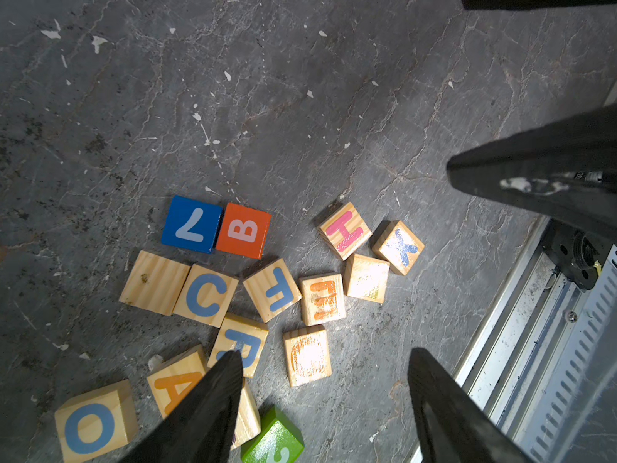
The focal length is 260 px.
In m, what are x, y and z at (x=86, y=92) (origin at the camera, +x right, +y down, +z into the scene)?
(-0.141, -0.083, 0.172)

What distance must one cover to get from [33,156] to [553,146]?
249mm

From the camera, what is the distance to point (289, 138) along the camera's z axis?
7.77 inches

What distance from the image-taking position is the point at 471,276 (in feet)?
0.744

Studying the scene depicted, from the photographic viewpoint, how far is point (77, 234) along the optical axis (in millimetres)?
168

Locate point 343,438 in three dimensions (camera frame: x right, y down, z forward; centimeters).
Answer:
(2.7, 14.4, 19.7)

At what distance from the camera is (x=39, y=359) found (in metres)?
0.163

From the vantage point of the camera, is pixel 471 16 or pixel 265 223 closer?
pixel 265 223

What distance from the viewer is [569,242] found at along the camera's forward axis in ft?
0.781

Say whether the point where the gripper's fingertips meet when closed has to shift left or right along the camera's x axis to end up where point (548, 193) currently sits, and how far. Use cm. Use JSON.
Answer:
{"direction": "right", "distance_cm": 6.3}

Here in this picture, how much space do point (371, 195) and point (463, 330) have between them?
0.139m

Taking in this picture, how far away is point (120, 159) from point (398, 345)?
23.6cm

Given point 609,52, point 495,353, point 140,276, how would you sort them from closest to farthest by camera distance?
1. point 140,276
2. point 495,353
3. point 609,52

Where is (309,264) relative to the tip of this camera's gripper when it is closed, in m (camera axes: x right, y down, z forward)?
(-0.005, -0.024, 0.100)

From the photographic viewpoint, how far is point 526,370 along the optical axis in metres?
0.233

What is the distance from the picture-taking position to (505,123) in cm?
24.2

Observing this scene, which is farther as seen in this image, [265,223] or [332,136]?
[332,136]

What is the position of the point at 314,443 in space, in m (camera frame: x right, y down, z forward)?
(0.005, 0.143, 0.193)

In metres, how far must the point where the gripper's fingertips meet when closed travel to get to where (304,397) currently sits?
0.116

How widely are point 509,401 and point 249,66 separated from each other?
1.133 feet

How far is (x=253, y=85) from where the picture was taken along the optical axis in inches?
7.62

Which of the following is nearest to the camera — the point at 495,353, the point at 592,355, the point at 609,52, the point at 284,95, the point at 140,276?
the point at 140,276

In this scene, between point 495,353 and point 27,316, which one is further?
point 495,353

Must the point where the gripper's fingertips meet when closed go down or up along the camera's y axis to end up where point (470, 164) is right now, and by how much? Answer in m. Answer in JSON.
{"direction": "up", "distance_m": 0.066}

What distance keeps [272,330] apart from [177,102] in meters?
0.163

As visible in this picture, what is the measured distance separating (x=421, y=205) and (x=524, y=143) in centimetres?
16.2

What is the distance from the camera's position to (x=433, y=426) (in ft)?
0.261
